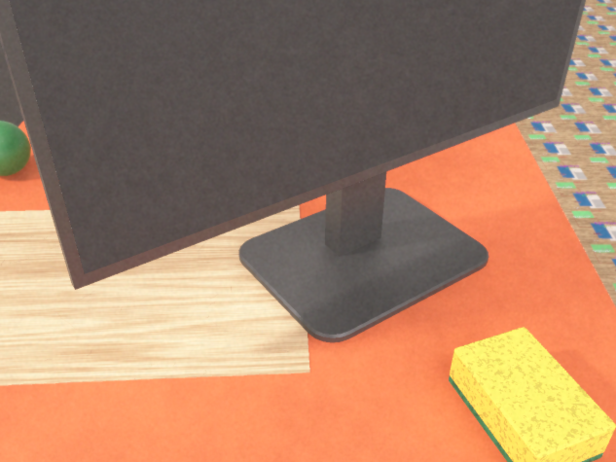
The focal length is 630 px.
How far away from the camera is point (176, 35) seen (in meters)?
0.407

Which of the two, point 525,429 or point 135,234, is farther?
point 135,234

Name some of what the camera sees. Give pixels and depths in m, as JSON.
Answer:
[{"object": "monitor", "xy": [274, 130], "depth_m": 0.492}, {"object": "sponge", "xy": [528, 402], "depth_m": 0.452}, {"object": "ball", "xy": [0, 148], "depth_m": 0.738}]

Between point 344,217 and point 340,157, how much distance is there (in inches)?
3.12

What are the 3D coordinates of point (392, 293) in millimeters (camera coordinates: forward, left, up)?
(588, -80, -59)

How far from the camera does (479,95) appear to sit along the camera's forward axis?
619mm

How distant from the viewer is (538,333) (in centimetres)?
56.1

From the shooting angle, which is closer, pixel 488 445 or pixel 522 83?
pixel 488 445

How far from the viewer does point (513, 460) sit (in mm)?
446

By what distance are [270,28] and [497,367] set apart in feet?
1.000

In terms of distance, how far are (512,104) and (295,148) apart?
278mm

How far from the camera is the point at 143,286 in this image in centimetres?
61.2

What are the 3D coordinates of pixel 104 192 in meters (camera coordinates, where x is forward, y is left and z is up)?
(0.433, 0.140, 0.027)

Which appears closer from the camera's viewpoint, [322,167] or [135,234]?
[135,234]

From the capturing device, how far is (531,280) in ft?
2.033

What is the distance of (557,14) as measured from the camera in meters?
0.627

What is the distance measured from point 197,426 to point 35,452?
11.7 centimetres

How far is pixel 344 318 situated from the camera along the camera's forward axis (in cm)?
56.1
